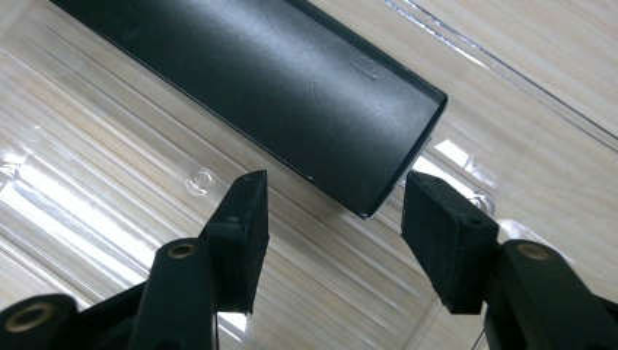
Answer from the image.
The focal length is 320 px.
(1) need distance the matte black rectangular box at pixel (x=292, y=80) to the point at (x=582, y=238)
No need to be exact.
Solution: Close to 167 mm.
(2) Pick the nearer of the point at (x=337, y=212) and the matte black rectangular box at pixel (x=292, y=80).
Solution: The closer one is the matte black rectangular box at pixel (x=292, y=80).
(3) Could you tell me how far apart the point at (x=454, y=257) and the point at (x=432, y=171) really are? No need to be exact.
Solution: 93 mm or so.
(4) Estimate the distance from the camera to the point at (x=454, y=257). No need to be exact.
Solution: Close to 74 mm.
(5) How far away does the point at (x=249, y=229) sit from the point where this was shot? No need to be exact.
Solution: Depth: 75 mm.
